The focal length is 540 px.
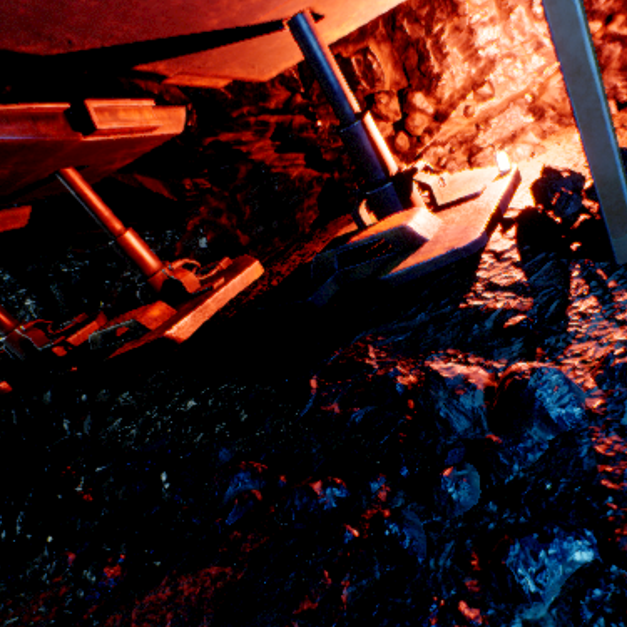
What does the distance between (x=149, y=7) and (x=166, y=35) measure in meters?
0.34

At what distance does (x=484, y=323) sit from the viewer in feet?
7.73

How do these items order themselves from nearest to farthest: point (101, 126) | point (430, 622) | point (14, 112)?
point (430, 622)
point (14, 112)
point (101, 126)

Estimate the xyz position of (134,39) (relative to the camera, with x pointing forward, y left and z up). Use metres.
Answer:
(3.12, 0.91, 1.44)

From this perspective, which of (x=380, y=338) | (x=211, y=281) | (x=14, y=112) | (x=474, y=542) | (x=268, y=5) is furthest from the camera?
(x=211, y=281)

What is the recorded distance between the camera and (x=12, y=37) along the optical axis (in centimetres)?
275

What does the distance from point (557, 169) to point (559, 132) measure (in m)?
1.98

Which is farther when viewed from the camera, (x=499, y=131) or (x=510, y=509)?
(x=499, y=131)

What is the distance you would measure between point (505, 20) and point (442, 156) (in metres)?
1.29

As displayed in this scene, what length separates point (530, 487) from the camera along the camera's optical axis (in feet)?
4.79

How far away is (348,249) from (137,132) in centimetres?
226

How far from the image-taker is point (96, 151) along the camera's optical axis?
16.1 ft

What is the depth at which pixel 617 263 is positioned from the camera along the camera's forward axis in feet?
7.07

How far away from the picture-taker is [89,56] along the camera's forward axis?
10.3ft

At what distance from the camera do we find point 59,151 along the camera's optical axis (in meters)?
4.56

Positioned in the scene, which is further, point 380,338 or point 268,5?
point 268,5

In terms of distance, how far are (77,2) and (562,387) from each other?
2.62m

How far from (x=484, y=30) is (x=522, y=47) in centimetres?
39

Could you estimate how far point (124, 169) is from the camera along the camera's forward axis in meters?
7.29

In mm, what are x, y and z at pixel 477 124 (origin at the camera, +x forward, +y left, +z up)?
(5318, -1668, 1866)

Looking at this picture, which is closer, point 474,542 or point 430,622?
point 430,622

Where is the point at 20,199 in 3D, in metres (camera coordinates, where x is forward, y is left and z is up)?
(5.66, 2.74, 1.05)

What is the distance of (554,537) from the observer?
1218mm
